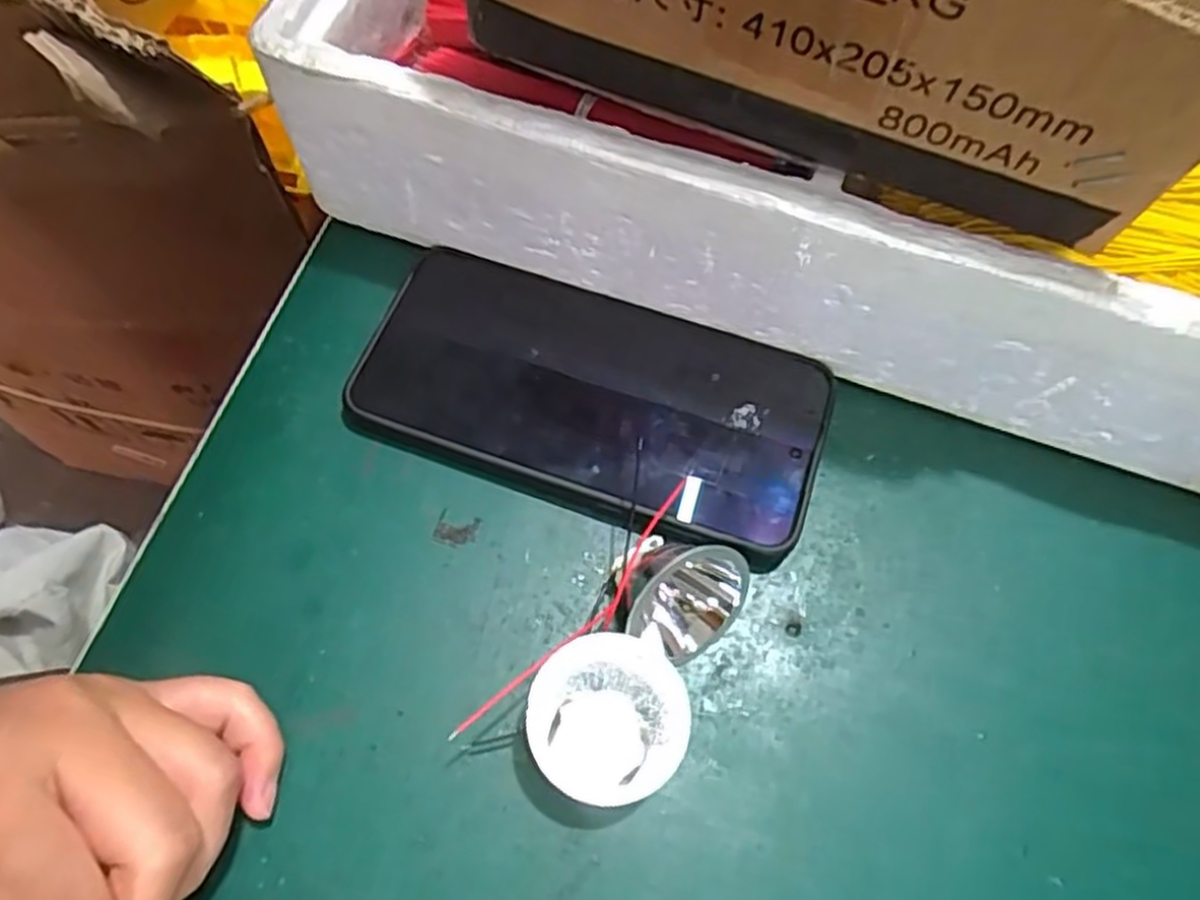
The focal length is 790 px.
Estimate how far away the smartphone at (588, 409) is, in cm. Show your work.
Opposite edges: (376, 331), (815, 477)
Physical span parallel to the image plane ≈ 16.9 cm
Span in the image = √((815 − 376)² + (477 − 331)²) = 463 px
Depth = focal length × physical span / span in the image = 790 × 16.9 / 463 = 28.8 cm
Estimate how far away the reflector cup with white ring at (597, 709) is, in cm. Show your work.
Opposite edges: (604, 632), (604, 809)
Physical span parallel to the image plane ≈ 5.3 cm
Span in the image = 809 − 632 = 177 px
Depth = focal length × physical span / span in the image = 790 × 5.3 / 177 = 23.7 cm
